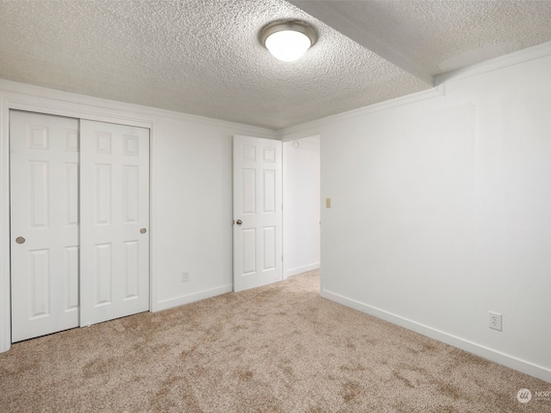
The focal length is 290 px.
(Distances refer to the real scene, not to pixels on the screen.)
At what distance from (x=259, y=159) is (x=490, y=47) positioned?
2.56m

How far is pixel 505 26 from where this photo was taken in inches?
67.0

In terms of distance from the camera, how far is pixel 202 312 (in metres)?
3.06

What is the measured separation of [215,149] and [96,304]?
2039 millimetres

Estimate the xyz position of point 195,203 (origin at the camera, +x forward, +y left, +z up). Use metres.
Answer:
(3.39, 0.93, 0.03)

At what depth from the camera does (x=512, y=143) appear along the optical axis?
201 cm

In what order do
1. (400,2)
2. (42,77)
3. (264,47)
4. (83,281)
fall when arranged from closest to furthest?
1. (400,2)
2. (264,47)
3. (42,77)
4. (83,281)

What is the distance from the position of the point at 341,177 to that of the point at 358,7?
75.2 inches

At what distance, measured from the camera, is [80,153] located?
2693 millimetres

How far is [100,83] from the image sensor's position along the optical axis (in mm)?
2379

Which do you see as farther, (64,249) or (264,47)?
(64,249)

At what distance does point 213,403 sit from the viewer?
1.73 metres

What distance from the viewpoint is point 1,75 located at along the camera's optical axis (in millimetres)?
2232

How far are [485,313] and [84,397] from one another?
110 inches

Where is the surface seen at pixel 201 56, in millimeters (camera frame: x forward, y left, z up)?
(1917, 481, 982)

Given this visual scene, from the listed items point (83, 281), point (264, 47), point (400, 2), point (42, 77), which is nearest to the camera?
point (400, 2)

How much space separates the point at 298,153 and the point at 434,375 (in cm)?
334

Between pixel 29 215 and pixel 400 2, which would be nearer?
pixel 400 2

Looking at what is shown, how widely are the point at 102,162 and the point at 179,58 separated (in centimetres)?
146

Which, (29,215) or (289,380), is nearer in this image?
(289,380)

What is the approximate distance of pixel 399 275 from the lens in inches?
109

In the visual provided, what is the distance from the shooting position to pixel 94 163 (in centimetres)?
277

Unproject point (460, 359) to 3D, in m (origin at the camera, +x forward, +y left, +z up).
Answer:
(2.17, -1.38, -1.14)
